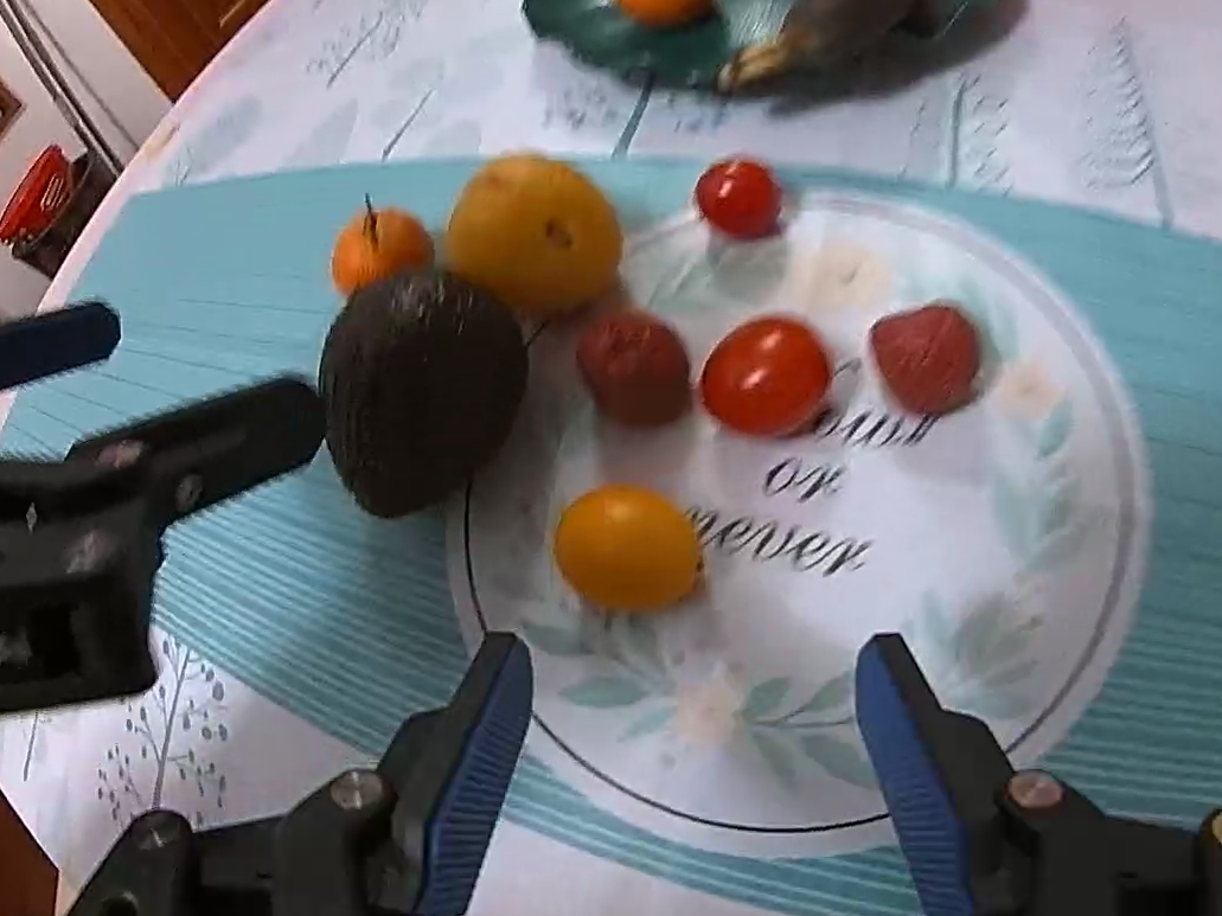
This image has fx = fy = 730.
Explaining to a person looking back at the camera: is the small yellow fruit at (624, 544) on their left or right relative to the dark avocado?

Left

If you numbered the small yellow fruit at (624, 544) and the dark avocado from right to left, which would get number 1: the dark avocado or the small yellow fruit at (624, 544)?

The small yellow fruit

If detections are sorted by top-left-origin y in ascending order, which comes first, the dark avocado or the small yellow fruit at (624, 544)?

The dark avocado

